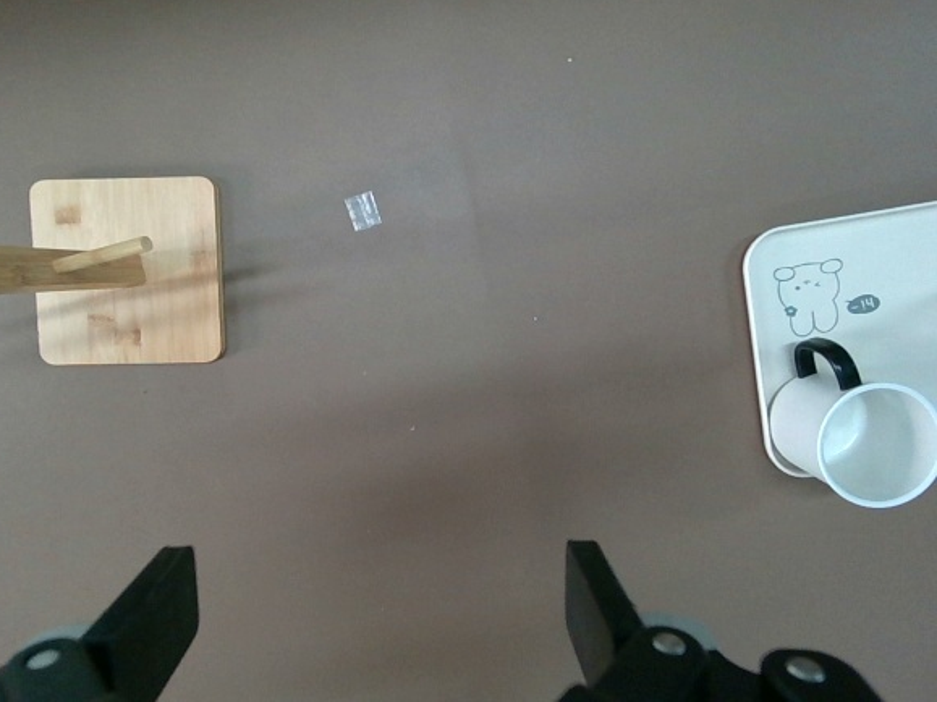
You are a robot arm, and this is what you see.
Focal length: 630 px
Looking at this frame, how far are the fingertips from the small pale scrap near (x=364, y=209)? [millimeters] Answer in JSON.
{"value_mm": 404}
